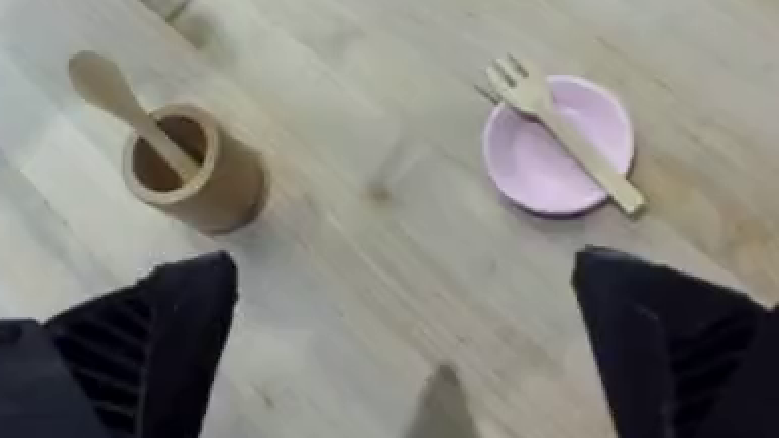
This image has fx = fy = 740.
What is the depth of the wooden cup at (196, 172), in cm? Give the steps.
Physical size ≈ 5.4 cm
Endpoints: (165, 211), (229, 133)
Size in pixels = √((229 − 165)² + (211 − 133)²) = 101 px
Distance from the camera = focal length × physical size / size in pixels = 740 × 5.4 / 101 = 39.6 cm
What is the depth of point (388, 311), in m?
0.405
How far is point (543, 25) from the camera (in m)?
0.432
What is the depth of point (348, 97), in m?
0.448
